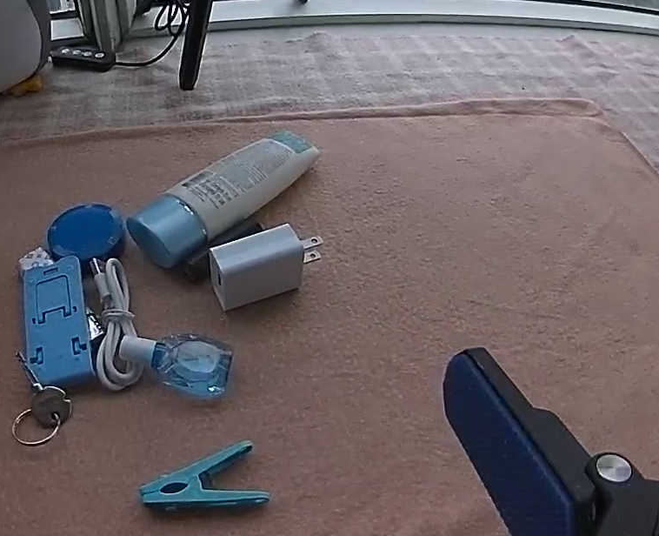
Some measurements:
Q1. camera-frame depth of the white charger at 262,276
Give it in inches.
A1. 11.2 inches

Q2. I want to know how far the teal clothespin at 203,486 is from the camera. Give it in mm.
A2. 221 millimeters

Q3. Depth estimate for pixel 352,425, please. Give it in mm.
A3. 259 millimeters

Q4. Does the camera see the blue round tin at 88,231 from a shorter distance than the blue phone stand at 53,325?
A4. no

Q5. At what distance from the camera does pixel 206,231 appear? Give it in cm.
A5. 30.4 centimeters

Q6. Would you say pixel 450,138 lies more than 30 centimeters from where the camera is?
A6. yes

